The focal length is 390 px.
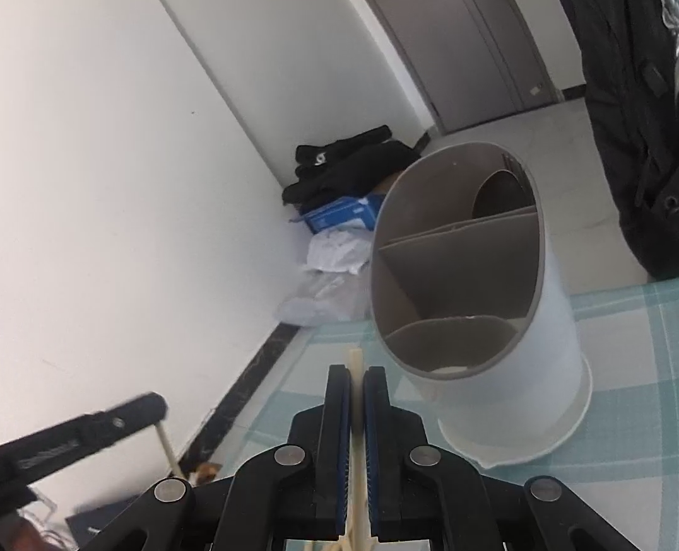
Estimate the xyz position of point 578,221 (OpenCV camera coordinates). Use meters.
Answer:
(0.718, -0.164, 1.007)

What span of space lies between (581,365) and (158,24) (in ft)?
4.979

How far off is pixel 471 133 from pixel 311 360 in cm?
216.3

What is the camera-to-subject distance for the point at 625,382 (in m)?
0.207

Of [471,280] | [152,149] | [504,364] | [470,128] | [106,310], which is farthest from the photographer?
[470,128]

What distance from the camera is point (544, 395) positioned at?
0.601 ft

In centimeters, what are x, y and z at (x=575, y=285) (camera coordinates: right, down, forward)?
(57.7, 2.4, 83.3)

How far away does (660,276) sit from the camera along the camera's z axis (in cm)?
38.0

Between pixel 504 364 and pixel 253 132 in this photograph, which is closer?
pixel 504 364

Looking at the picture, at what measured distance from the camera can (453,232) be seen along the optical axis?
0.208 m

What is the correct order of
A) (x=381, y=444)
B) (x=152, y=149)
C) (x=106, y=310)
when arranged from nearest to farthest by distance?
(x=381, y=444) → (x=106, y=310) → (x=152, y=149)

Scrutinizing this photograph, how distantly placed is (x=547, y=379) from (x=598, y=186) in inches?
48.40

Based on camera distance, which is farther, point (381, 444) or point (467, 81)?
point (467, 81)

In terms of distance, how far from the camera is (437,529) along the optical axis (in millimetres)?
63

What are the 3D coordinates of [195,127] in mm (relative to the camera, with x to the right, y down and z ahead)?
(-488, -496, 1180)

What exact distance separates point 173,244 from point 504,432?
1.096 metres

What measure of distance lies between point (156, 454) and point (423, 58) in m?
2.475

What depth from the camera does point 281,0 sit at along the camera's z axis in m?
1.566

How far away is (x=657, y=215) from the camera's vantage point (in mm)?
297

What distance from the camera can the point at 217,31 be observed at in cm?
128.2

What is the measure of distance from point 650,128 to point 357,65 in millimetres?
2000

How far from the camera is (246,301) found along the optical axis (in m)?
1.266

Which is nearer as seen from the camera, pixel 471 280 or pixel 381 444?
pixel 381 444
